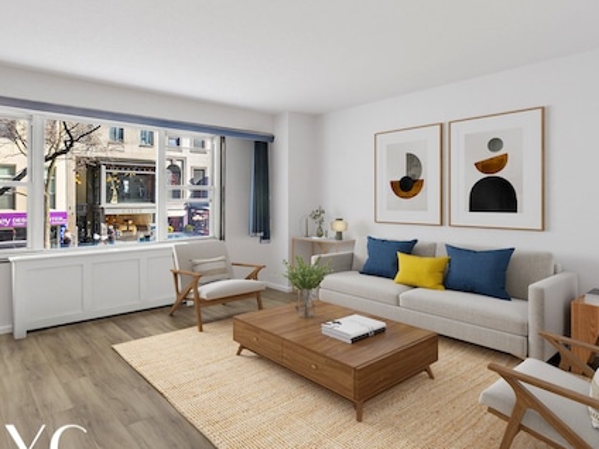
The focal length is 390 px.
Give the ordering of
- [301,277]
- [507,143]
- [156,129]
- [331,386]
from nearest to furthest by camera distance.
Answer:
[331,386] → [301,277] → [507,143] → [156,129]

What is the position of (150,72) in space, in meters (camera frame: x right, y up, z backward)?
(-1.52, 1.54, -3.86)

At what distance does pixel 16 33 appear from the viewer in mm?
2893

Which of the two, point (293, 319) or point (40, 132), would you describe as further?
point (40, 132)

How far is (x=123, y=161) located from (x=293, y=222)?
241cm

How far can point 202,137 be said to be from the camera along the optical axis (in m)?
5.50

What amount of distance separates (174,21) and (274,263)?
3.86m

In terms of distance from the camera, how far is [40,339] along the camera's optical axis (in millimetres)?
3711

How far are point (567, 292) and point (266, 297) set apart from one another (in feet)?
11.0

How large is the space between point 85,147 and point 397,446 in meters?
4.41

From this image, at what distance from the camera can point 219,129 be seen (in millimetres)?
5207

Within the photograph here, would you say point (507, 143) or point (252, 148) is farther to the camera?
point (252, 148)

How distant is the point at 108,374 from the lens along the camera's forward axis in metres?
3.01

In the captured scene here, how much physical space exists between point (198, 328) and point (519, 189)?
11.4 ft

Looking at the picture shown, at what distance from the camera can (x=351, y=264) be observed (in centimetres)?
508

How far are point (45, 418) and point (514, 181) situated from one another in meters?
4.34

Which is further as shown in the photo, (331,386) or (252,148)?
(252,148)

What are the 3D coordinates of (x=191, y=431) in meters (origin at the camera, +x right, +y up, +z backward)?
(-0.64, -1.21, -2.33)

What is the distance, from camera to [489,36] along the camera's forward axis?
314 cm

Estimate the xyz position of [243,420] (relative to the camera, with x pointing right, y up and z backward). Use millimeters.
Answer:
(-348, -1189, -2430)

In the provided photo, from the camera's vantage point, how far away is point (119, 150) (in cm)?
476

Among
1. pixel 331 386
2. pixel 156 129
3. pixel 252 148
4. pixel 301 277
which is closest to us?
pixel 331 386

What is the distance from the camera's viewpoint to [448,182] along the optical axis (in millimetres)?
4495
